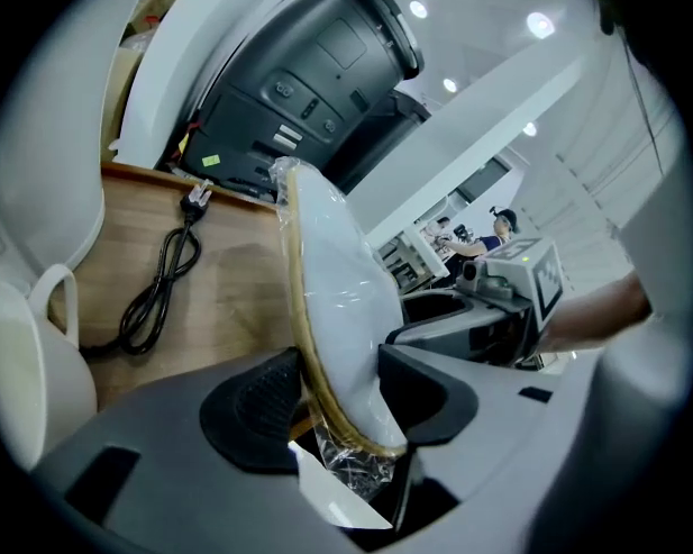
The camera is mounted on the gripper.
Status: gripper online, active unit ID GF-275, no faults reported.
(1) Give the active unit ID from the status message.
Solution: GF-275
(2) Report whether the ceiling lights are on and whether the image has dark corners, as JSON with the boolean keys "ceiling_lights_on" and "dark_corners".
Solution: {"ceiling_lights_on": true, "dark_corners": true}
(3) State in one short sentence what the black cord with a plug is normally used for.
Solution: It is used to connect an electrical device to a power outlet.
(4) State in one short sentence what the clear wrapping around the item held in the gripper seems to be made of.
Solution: It seems to be made of thin, transparent plastic.
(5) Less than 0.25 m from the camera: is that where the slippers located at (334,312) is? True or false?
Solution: True.
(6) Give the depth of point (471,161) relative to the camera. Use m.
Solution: 0.509
